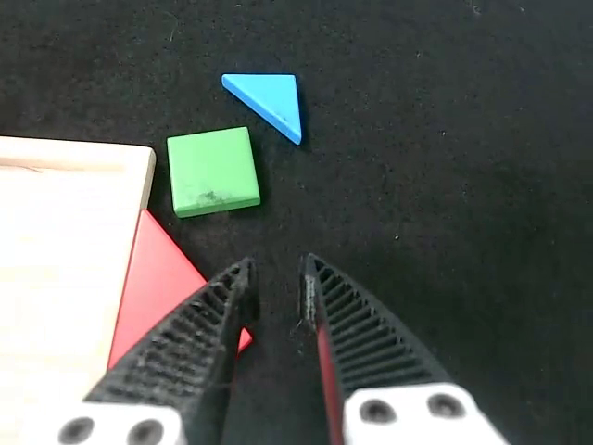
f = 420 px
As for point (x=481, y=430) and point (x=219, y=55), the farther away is point (x=219, y=55).
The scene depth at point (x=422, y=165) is 7.4 in.
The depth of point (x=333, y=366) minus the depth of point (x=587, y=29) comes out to -5.3 in.
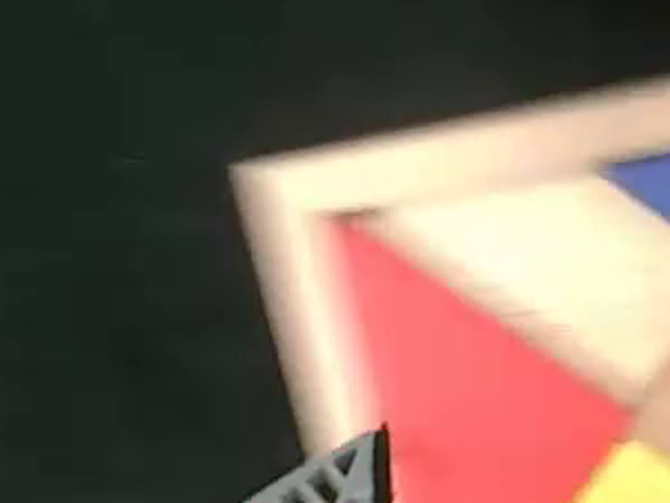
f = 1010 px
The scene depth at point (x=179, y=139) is 7.3 in.
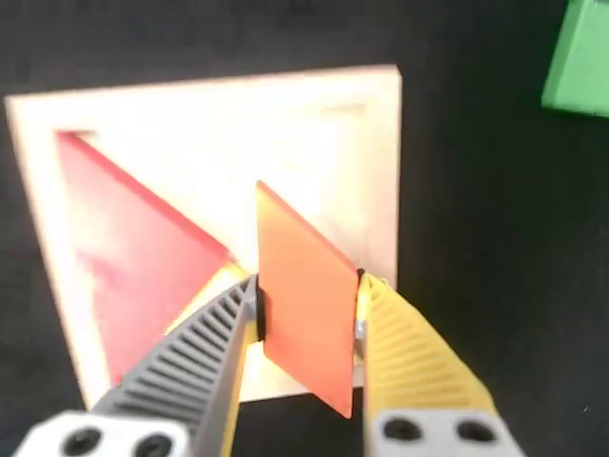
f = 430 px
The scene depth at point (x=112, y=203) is 5.7 in.
